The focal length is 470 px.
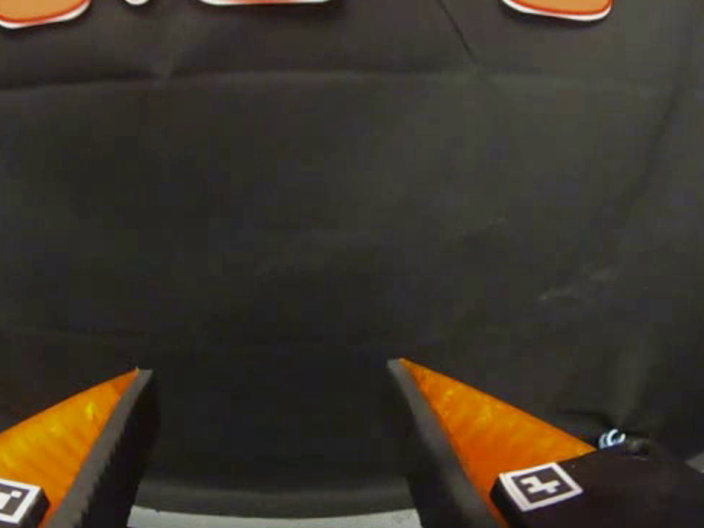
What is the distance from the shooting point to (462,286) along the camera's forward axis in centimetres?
54.8

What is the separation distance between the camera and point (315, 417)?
644 millimetres

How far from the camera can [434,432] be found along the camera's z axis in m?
0.12

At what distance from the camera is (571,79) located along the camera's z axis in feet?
1.41

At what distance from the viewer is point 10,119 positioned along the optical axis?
37.5 centimetres

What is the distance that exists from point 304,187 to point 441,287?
0.21 meters

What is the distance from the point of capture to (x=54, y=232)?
0.45 metres

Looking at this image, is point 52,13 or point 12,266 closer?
point 52,13

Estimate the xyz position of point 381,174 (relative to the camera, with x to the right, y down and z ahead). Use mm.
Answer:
(30, -101, 461)

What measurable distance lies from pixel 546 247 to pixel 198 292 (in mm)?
414

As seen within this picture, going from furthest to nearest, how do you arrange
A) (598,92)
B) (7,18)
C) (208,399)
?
1. (208,399)
2. (598,92)
3. (7,18)

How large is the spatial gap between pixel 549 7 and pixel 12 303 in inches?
30.20

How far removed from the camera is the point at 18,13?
1.026 ft

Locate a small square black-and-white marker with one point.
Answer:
(2,499)

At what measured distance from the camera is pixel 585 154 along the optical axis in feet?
1.57

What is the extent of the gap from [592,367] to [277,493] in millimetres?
592

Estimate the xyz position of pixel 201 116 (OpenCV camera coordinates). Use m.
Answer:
(-0.142, -0.159, 0.406)
